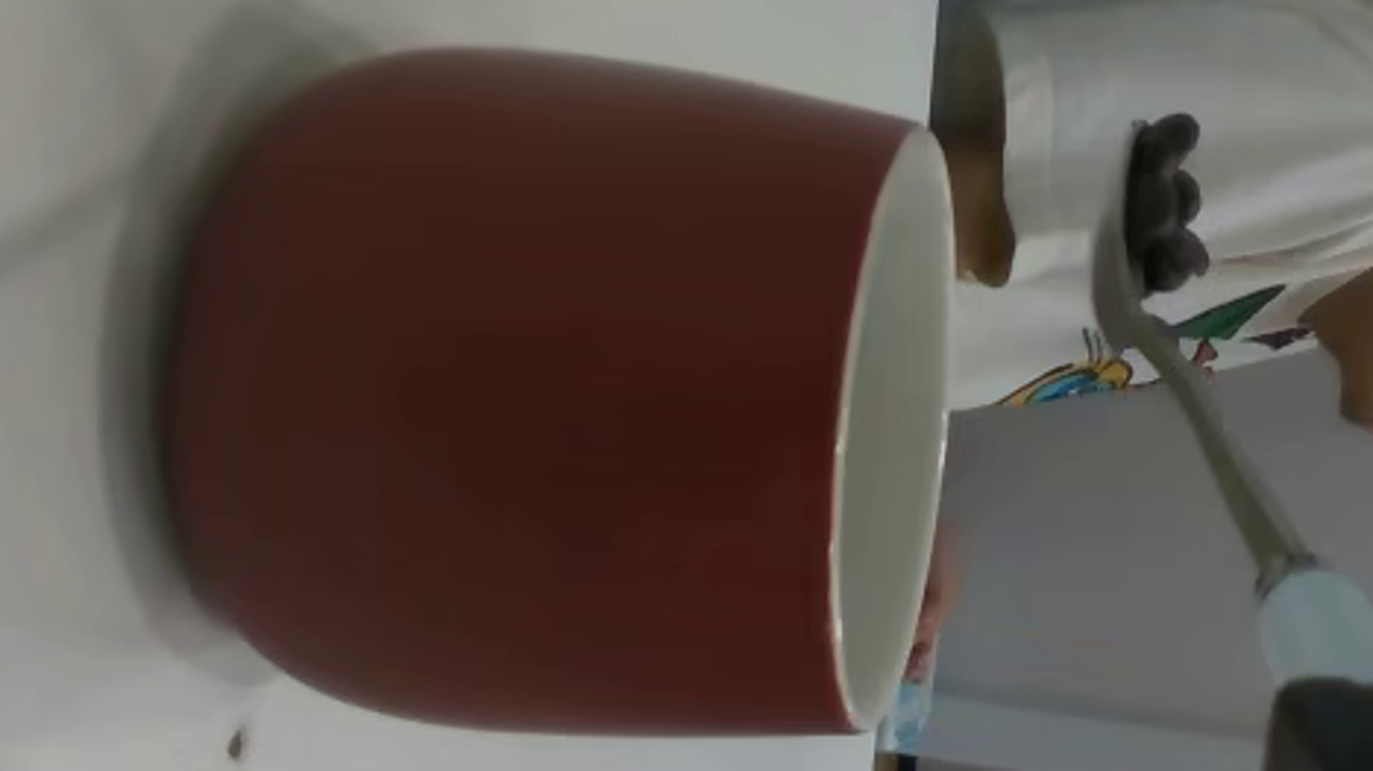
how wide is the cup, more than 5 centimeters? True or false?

true

